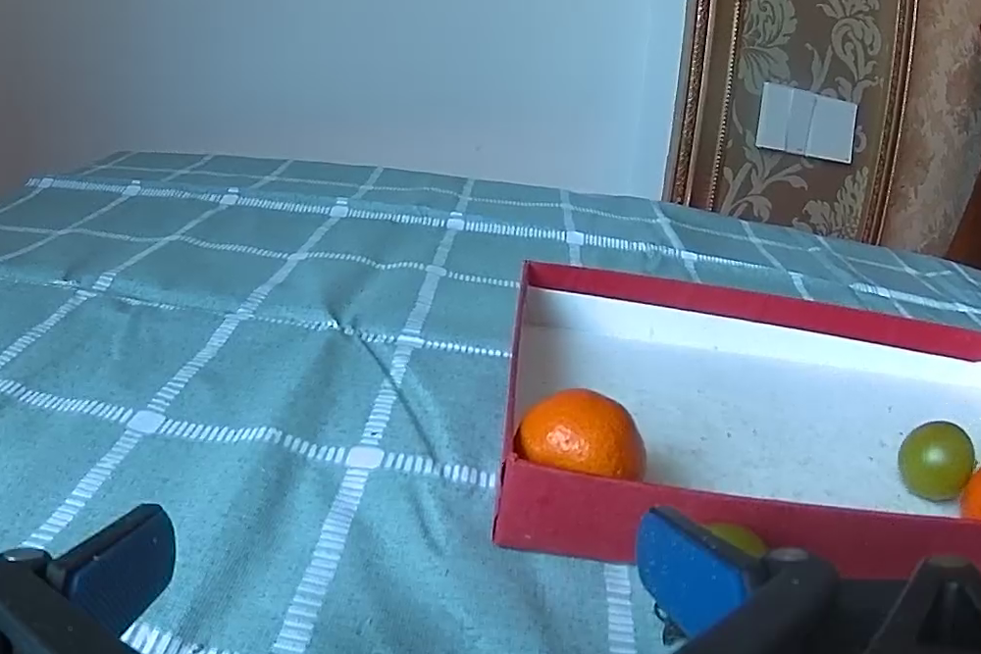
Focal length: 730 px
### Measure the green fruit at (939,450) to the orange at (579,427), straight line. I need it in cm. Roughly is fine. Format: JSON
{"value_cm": 17}

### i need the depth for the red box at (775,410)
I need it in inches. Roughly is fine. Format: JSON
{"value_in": 12}

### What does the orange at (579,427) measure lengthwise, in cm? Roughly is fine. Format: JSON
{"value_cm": 4}

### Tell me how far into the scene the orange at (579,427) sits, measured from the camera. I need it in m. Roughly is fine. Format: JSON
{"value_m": 0.21}

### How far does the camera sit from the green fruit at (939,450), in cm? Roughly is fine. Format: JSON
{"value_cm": 24}

